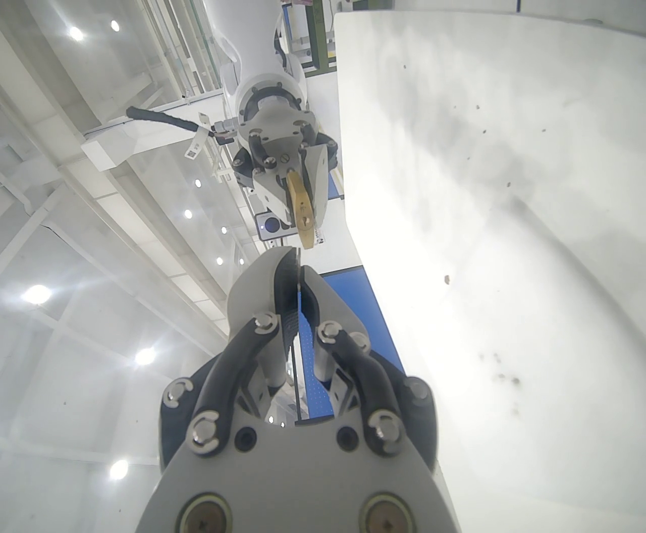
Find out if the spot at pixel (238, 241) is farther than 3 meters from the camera yes
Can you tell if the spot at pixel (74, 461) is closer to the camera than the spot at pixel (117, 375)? yes
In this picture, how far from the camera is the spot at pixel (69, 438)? It's roughly 2.66 meters from the lens.
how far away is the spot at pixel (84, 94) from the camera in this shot That's 3.01 meters.
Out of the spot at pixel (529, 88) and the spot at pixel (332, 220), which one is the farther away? The more distant is the spot at pixel (332, 220).
